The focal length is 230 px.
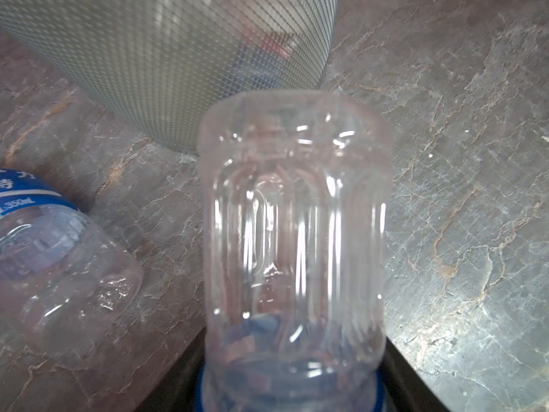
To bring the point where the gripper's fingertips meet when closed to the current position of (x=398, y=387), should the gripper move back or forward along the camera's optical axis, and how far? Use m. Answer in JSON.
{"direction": "back", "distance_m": 0.032}

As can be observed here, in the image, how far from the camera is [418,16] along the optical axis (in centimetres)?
21.8

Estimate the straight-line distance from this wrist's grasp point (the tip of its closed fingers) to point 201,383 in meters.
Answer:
0.033

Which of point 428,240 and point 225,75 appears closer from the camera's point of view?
point 225,75

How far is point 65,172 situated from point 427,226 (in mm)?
318

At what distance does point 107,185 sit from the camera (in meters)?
0.217

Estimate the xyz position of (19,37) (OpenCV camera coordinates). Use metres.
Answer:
(-0.126, -0.078, 0.123)

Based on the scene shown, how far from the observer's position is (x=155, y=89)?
13.8cm

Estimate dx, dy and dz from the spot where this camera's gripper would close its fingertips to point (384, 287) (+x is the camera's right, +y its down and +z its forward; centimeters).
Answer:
(7.7, 0.6, 7.3)

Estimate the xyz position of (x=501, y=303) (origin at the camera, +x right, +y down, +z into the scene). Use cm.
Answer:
(16.2, 6.5, 15.5)

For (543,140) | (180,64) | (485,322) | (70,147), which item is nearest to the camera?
(180,64)

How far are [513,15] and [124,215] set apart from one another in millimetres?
399

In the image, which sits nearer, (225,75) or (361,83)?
(225,75)

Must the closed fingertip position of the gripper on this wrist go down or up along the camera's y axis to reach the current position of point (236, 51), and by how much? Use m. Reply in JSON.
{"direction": "up", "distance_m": 0.124}

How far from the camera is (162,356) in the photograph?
0.177m

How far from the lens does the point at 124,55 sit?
0.119m

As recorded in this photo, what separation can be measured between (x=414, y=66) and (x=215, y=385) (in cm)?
26.4

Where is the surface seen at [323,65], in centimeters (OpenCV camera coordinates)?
(4.1, -10.9, 18.9)

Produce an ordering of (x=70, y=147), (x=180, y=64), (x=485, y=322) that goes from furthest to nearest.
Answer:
(x=70, y=147)
(x=485, y=322)
(x=180, y=64)

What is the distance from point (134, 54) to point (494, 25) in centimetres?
30.5

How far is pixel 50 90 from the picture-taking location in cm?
25.2

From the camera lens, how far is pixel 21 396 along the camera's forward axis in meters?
0.185

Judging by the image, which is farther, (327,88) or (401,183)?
(327,88)

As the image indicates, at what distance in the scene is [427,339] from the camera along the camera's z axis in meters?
0.156

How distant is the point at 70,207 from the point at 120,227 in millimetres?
35

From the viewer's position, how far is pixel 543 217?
0.536ft

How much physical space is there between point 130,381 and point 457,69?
1.185 feet
